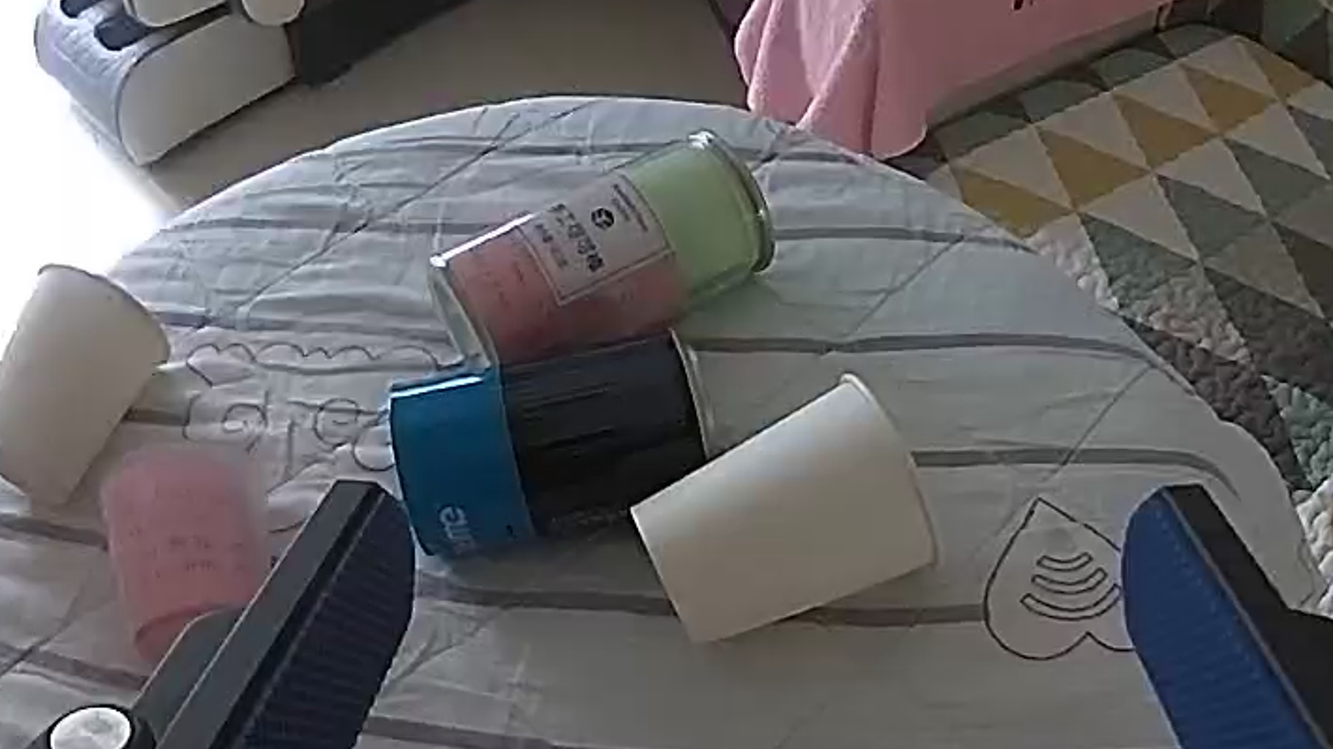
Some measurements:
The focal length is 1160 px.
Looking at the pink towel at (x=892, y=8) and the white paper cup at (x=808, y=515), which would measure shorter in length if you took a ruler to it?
The white paper cup

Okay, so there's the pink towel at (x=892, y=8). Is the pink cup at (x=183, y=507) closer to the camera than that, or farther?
Closer

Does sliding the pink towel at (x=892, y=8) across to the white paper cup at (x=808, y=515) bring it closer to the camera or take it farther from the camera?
Closer

